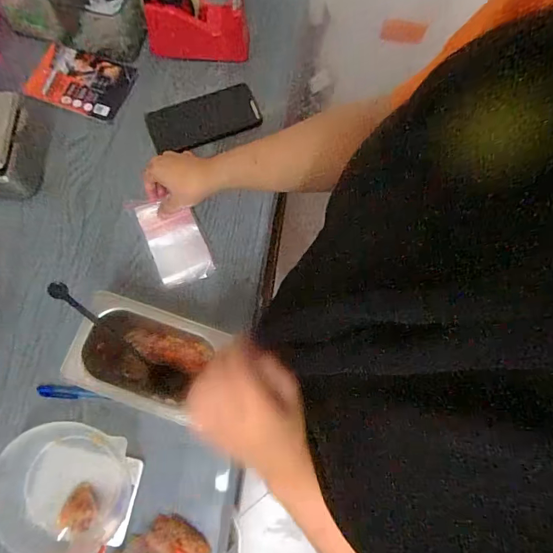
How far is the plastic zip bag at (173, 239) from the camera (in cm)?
56.1
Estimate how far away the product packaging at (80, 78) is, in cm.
62.4
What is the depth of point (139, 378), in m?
0.441
